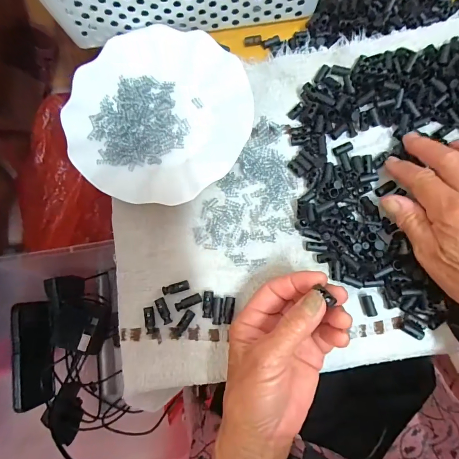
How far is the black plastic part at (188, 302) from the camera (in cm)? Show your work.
Opposite edges: (175, 308), (201, 296)
Real span: about 2.6 cm
Span in the image = sqrt((201 - 175)^2 + (308 - 296)^2) = 29 px
Focal length: about 330 px
Depth = focal length * real span / span in the image = 330 * 2.6 / 29 = 29.6 cm
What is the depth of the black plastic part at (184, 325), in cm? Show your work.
Opposite edges: (192, 311), (173, 337)
Real span: about 3.0 cm
Span in the image = sqrt((192 - 173)^2 + (337 - 311)^2) = 32 px
Depth = focal length * real span / span in the image = 330 * 3.0 / 32 = 30.9 cm
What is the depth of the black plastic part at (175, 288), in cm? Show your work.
Opposite edges: (162, 291), (189, 284)
Real span: about 2.6 cm
Span in the image = sqrt((189 - 162)^2 + (291 - 284)^2) = 28 px
Depth = focal length * real span / span in the image = 330 * 2.6 / 28 = 30.6 cm
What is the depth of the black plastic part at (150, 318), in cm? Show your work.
Opposite edges: (148, 306), (151, 333)
Real span: about 2.5 cm
Span in the image = sqrt((151 - 148)^2 + (333 - 306)^2) = 27 px
Depth = focal length * real span / span in the image = 330 * 2.5 / 27 = 30.6 cm
